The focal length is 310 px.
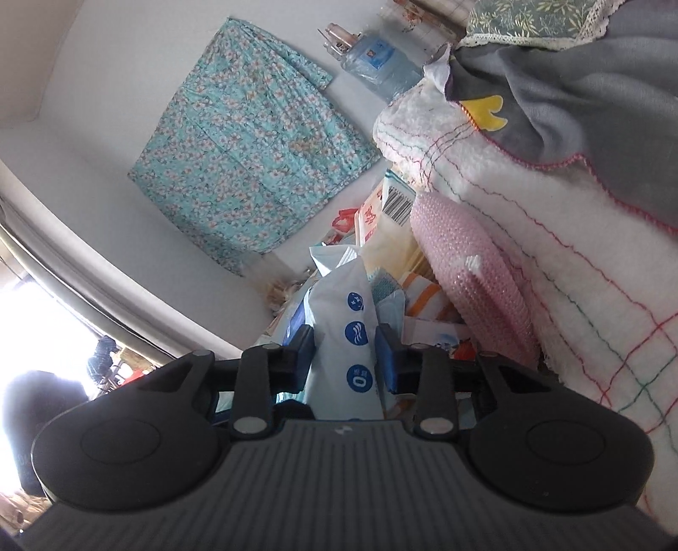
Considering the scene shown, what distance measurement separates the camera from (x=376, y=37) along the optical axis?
1233mm

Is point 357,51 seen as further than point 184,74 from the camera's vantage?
No

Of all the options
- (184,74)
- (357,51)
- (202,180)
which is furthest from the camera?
(202,180)

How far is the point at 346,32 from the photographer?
122.9cm

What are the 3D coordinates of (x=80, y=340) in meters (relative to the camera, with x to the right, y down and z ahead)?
(-2.540, 0.797, 2.207)

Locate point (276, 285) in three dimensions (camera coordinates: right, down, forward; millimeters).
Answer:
(-447, 182, 2087)

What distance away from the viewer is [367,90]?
60.64 inches

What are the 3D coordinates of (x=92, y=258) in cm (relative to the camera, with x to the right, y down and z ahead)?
(-145.4, 0.7, 141.4)

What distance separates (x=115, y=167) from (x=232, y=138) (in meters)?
0.939

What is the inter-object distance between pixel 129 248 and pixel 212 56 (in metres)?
1.217

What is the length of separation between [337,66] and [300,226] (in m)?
0.969

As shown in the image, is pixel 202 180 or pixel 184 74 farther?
pixel 202 180

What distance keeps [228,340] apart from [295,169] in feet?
3.440

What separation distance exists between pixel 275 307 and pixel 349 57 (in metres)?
1.520

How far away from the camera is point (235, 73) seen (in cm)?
148.5

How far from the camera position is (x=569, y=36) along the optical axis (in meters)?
0.203

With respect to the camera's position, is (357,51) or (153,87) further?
(153,87)

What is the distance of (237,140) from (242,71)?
0.405m

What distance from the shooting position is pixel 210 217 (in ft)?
6.236

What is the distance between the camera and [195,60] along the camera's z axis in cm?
143.7

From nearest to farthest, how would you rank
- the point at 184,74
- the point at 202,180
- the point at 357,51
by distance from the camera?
the point at 357,51
the point at 184,74
the point at 202,180

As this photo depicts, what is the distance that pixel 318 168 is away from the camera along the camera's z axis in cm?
176.7

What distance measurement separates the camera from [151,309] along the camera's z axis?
61.68 inches
